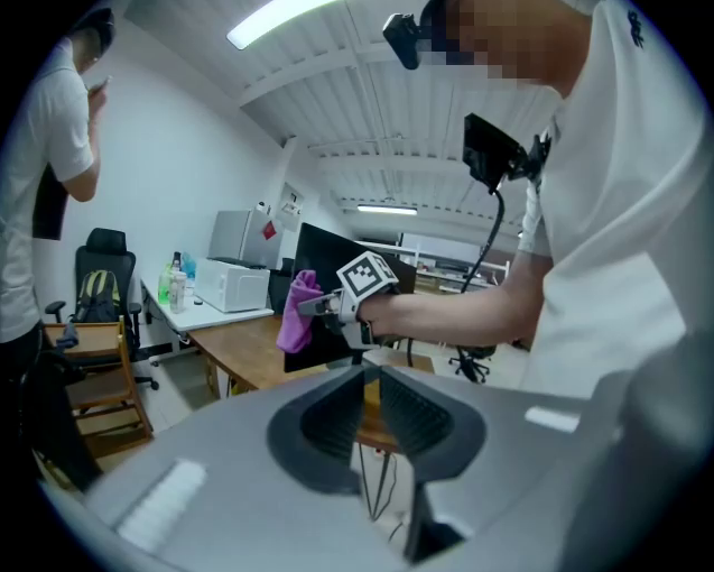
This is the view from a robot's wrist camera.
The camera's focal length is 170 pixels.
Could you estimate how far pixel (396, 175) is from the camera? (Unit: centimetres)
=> 247.5
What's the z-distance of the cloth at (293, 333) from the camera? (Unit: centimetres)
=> 31.2
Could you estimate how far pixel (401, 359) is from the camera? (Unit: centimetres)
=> 74.2
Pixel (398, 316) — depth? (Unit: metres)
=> 0.270
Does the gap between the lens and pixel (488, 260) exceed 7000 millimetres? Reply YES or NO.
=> NO.
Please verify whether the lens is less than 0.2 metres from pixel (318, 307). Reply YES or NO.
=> NO.
